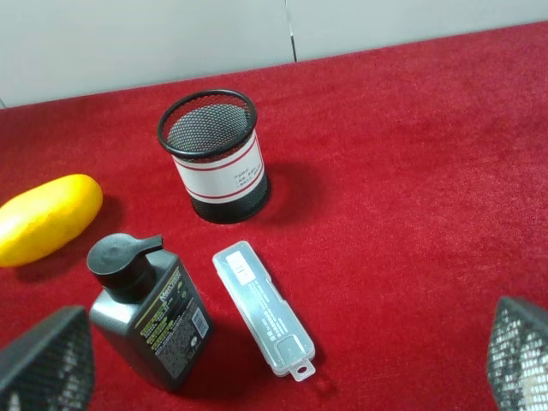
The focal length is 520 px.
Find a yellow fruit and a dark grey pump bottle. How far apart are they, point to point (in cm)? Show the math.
Yellow fruit: at (46, 216), depth ~ 47.9 cm
Dark grey pump bottle: at (149, 310), depth ~ 34.0 cm
Offset across the image ~ 13.9 cm
Depth offset = 47.9 - 34.0 = 13.9 cm
Distance = sqrt(offset across the image**2 + depth offset**2) = sqrt(13.9**2 + 13.9**2) = 19.7 cm
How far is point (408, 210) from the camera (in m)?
0.479
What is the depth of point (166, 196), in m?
0.541
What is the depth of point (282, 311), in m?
0.415
